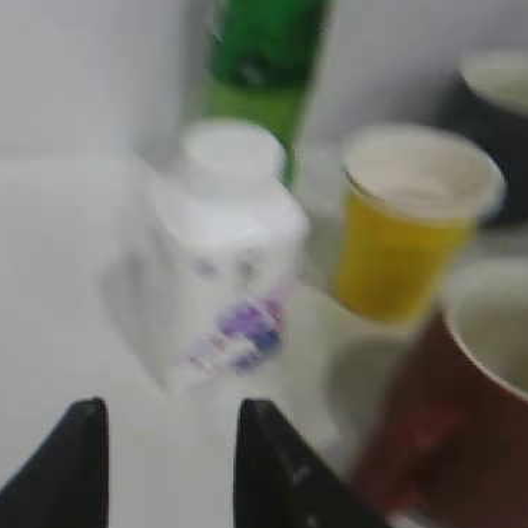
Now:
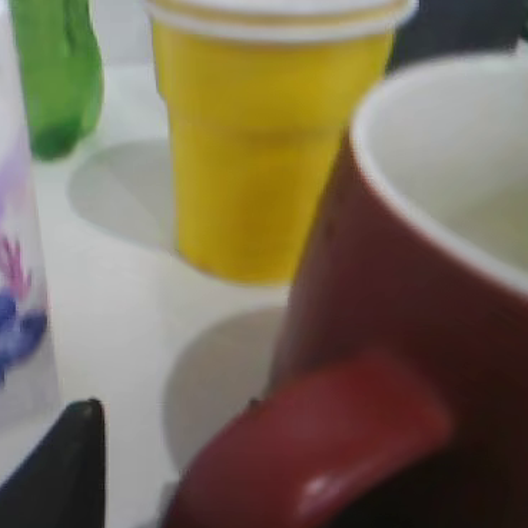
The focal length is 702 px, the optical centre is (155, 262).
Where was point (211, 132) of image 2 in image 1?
[368, 245]
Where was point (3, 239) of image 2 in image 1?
[276, 304]
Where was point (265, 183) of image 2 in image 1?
[394, 274]
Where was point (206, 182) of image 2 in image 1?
[360, 266]
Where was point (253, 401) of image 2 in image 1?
[374, 386]
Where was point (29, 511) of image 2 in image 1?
on the gripper
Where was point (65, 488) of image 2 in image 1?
on the gripper
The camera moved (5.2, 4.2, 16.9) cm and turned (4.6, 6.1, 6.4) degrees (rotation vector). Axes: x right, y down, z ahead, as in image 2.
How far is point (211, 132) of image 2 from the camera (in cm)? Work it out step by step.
Match in image 1: (368, 245)
Lens distortion: small
Corrected for the turn = (368, 245) rotated by (-4.6, -6.1, -6.4) degrees = (289, 282)
Parallax in y = 282 - 132 = 150 px
Pixels from centre = 282 - 262 = 20 px
Depth = (focal length * move down - pixels from centre * move ahead) / parallax = (702 * 4.2 - 20 * 16.9) / 150 = (2948.4 - 338) / 150 = 2610.4 / 150 = 17.4 cm
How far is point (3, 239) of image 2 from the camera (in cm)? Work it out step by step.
Match in image 1: (276, 304)
Lens distortion: small
Corrected for the turn = (276, 304) rotated by (-4.6, -6.1, -6.4) degrees = (208, 350)
Parallax in x = 208 - 3 = 205 px
Pixels from centre = 208 - 155 = 53 px
Depth = (focal length * move right - pixels from centre * move ahead) / parallax = (702 * 5.2 - 53 * 16.9) / 205 = (3650.4 - 895.7) / 205 = 2754.7 / 205 = 13.4 cm
